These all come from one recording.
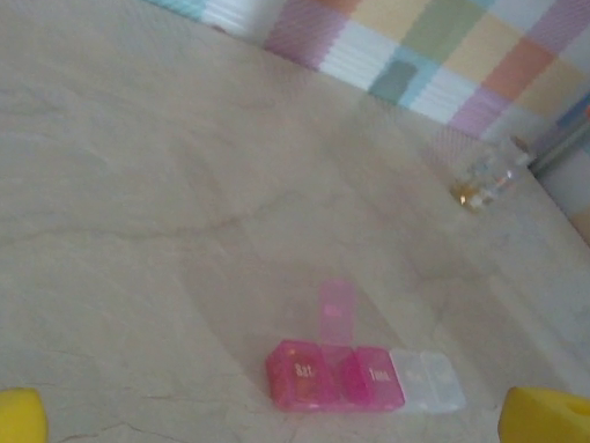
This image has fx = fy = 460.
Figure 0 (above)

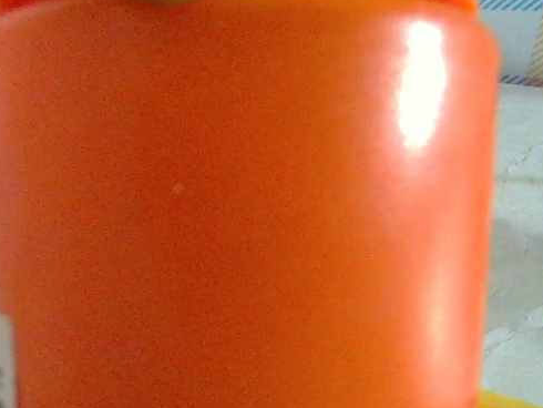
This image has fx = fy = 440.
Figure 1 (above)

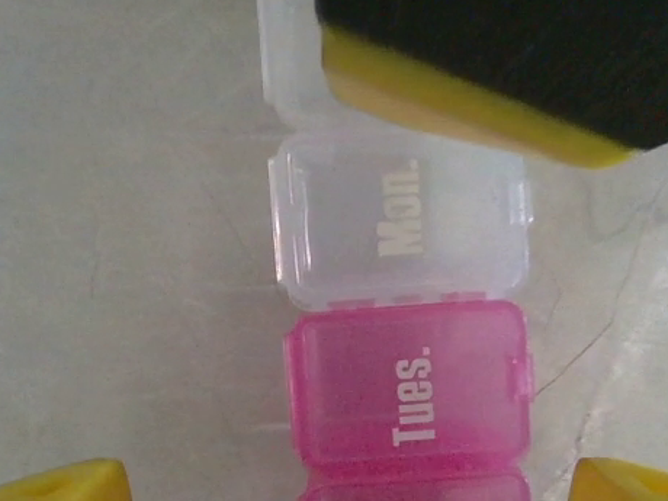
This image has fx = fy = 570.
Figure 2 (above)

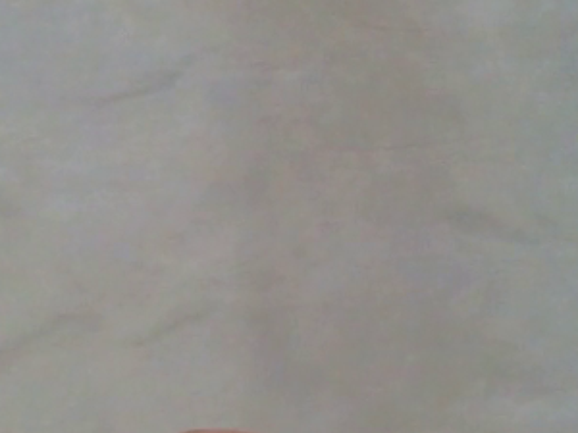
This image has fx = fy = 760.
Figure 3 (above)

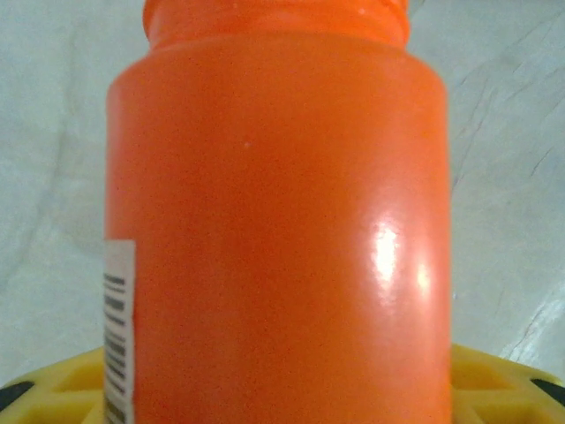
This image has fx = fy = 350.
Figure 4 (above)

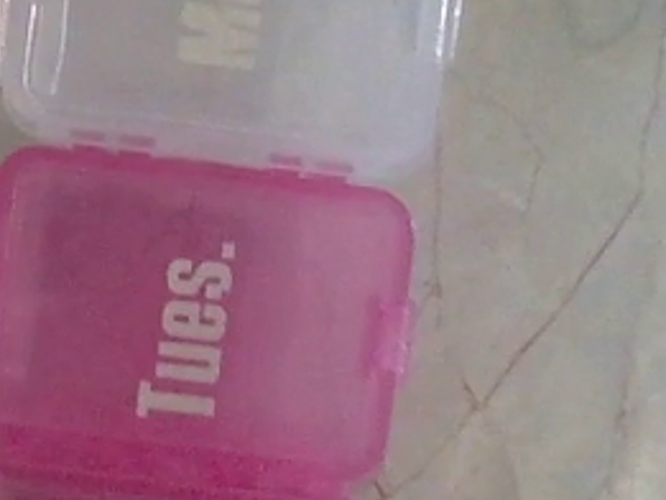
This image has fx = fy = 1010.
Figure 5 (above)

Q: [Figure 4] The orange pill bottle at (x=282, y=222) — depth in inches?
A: That's 1.8 inches.
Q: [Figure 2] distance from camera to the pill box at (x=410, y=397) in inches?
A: Looks like 3.6 inches.
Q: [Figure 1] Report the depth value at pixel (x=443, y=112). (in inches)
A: Roughly 1.8 inches from the viewpoint.
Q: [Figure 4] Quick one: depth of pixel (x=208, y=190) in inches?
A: 1.9 inches from the camera.
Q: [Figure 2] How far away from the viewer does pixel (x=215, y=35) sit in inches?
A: Approximately 4.4 inches.
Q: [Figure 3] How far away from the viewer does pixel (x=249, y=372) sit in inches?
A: Its depth is about 13.3 inches.
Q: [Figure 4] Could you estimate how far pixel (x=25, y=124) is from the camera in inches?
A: 9.7 inches, roughly.
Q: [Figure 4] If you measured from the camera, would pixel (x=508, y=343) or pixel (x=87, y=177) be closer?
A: It looks like pixel (x=508, y=343) is nearer.
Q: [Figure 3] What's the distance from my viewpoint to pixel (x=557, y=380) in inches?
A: Around 12.5 inches.
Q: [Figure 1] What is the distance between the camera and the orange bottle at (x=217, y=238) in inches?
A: The camera is 1.7 inches from the orange bottle at (x=217, y=238).
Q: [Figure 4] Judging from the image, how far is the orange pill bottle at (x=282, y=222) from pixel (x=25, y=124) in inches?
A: Somewhere around 11.0 inches.
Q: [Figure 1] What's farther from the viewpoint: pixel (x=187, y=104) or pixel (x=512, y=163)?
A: pixel (x=512, y=163)
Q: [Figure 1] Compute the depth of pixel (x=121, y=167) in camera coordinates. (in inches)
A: I'd say 1.6 inches.
